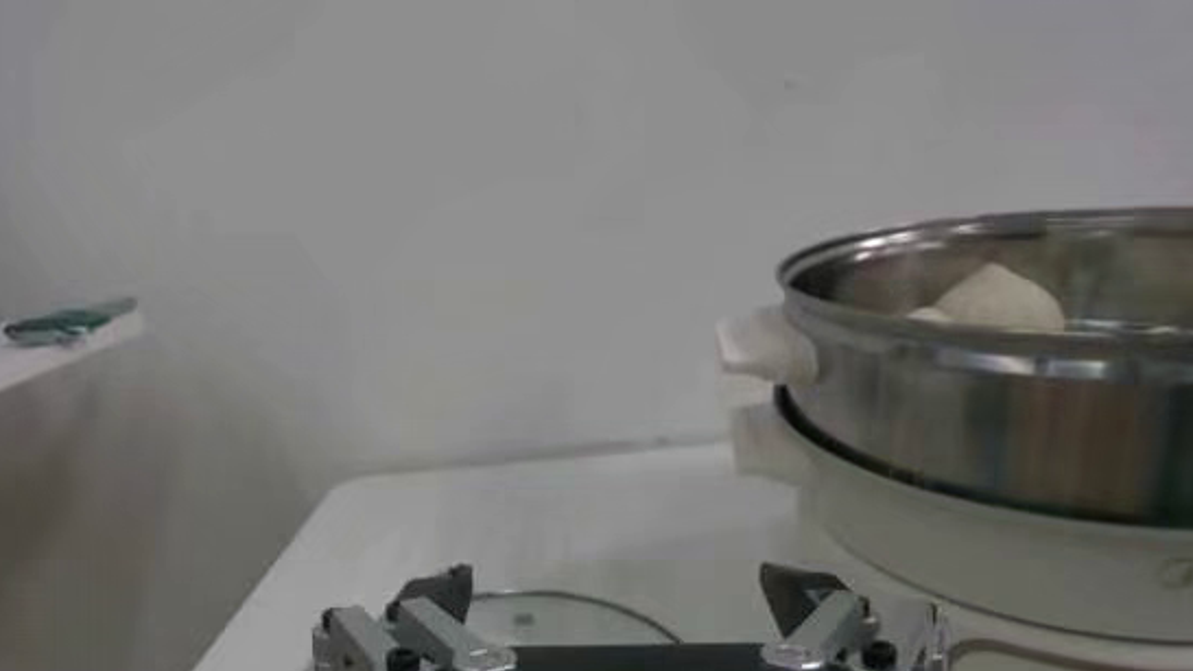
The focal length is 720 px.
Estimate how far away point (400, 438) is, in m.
0.739
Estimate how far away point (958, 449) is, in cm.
28.2
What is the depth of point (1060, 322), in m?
0.431
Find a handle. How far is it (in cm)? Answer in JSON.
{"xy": [765, 350], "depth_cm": 35.4}
